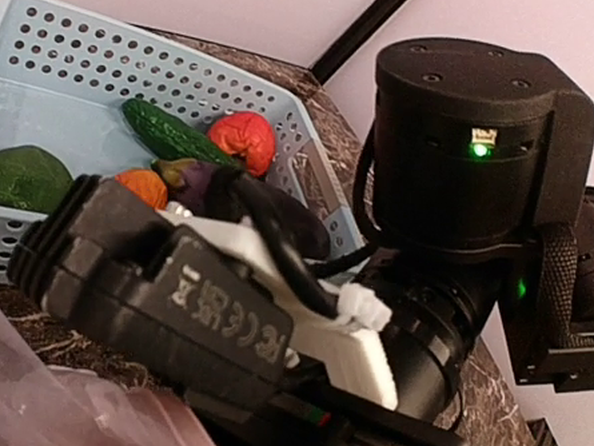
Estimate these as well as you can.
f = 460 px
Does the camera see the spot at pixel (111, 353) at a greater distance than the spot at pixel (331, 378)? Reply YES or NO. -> YES
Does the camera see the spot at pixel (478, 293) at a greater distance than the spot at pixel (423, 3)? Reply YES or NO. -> NO
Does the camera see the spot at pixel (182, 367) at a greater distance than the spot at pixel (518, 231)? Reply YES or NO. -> NO
